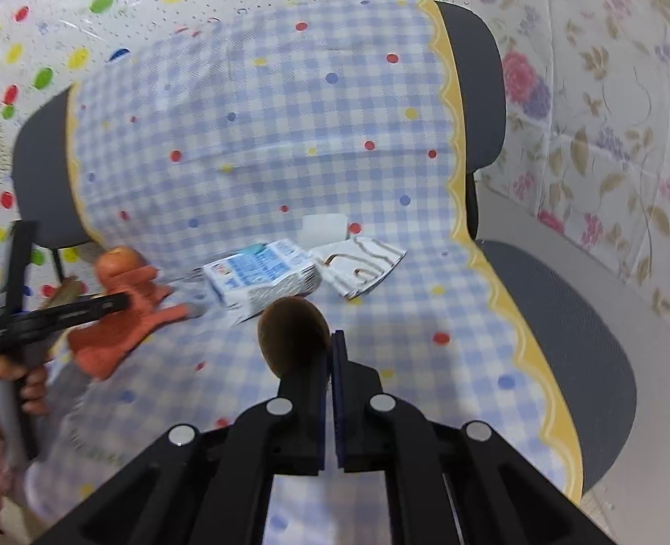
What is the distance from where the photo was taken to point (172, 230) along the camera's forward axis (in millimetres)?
387

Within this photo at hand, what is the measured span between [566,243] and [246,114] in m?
0.575

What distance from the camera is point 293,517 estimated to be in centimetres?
14.2

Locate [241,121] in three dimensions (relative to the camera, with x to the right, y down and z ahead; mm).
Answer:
(-113, -186, 333)

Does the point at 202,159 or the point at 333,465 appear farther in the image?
the point at 202,159

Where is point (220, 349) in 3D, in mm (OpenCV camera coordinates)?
(-102, 70, 256)

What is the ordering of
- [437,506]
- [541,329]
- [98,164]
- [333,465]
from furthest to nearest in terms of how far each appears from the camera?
[98,164] → [541,329] → [333,465] → [437,506]

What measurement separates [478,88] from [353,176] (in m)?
0.213

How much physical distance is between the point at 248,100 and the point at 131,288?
0.264 m

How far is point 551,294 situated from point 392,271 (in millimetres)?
188

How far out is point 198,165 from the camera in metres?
0.349

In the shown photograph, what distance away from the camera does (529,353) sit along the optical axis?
218 millimetres

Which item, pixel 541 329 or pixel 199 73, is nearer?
pixel 541 329

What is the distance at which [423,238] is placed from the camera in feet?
1.320

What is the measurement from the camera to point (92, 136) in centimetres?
31.1

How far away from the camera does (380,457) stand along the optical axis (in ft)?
0.220

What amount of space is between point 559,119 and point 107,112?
0.722 m

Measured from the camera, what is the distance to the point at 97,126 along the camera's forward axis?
307 mm

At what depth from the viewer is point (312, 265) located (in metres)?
0.310

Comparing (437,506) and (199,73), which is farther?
(199,73)

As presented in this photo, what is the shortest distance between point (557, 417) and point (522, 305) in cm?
12.7

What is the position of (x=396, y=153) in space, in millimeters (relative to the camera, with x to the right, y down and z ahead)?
(78, -149, 361)

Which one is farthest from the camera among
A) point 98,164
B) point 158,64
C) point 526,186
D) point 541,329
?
point 526,186
